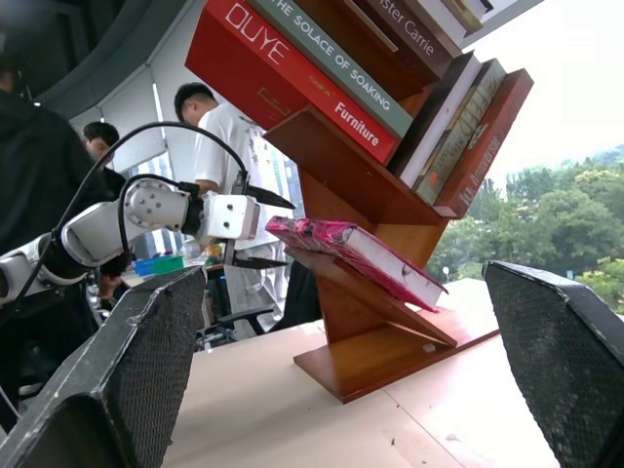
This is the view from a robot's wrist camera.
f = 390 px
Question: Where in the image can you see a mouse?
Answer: no mouse in this image

